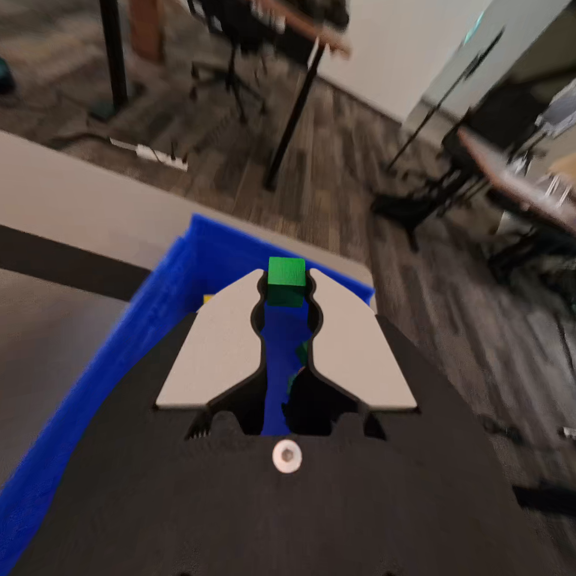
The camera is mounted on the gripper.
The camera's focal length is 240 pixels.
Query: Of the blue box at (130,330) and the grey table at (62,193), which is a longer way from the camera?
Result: the grey table
